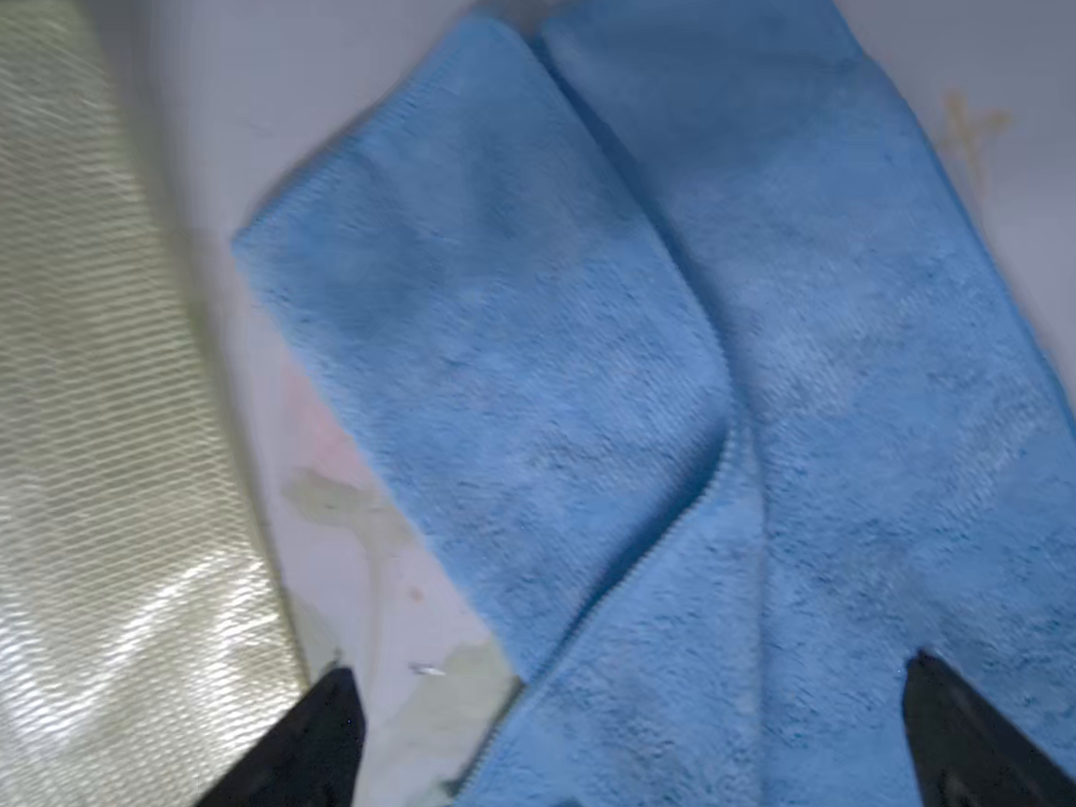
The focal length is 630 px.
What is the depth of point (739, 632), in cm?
20.2
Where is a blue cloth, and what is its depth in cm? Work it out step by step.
Position in the image: (630, 288)
Edges: (471, 601), (1013, 306)
Size in the image = sqrt((1013 - 471)**2 + (601 - 306)**2) = 617 px
True size ~ 19.2 cm
Depth = focal length * true size / size in the image = 630 * 19.2 / 617 = 19.6 cm
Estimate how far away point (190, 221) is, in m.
0.199
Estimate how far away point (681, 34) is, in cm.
19.0
